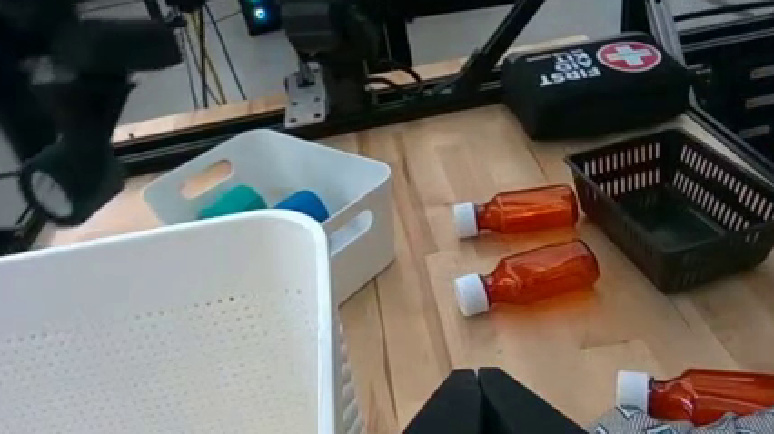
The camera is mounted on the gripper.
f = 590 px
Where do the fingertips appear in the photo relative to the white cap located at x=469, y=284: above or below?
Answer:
below
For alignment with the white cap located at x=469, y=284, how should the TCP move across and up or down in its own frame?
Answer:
2.2 centimetres right, 9.1 centimetres down
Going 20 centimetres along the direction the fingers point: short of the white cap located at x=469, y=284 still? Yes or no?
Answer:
yes
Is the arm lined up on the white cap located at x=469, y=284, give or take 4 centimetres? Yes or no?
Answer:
no
